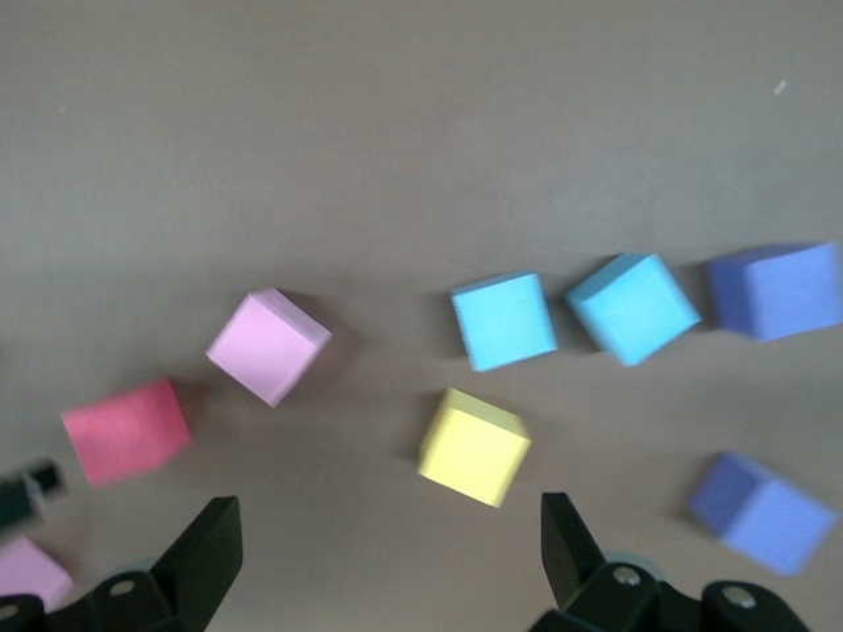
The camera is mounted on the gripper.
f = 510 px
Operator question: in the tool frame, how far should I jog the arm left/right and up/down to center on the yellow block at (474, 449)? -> It's 2.0 inches right and 2.7 inches down.
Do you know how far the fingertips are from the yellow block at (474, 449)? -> About 9.4 inches from the yellow block at (474, 449).
